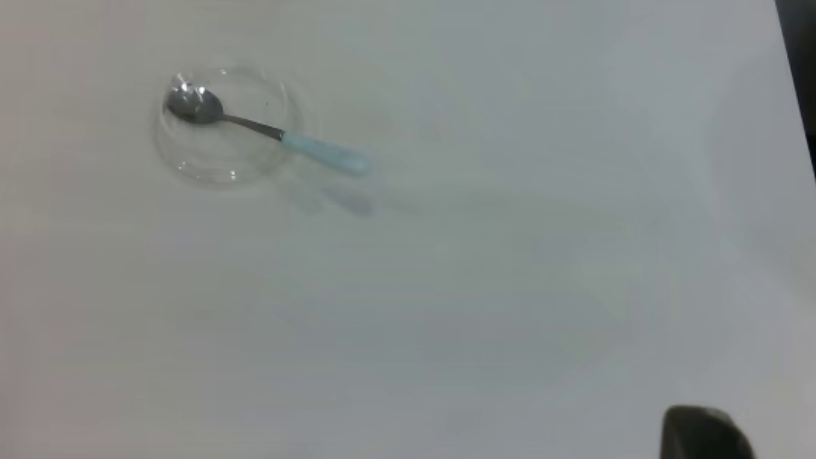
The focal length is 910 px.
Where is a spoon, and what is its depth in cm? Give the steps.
Location: (196, 106)
Opposite edges: (169, 93), (359, 175)
Size in pixels = √((359 − 169)² + (175 − 93)²) = 207 px
True size ≈ 12.6 cm
Depth = focal length × true size ÷ size in pixels = 910 × 12.6 ÷ 207 = 55.4 cm
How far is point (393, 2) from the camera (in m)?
0.621
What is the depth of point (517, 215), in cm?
54.2
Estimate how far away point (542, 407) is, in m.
0.483
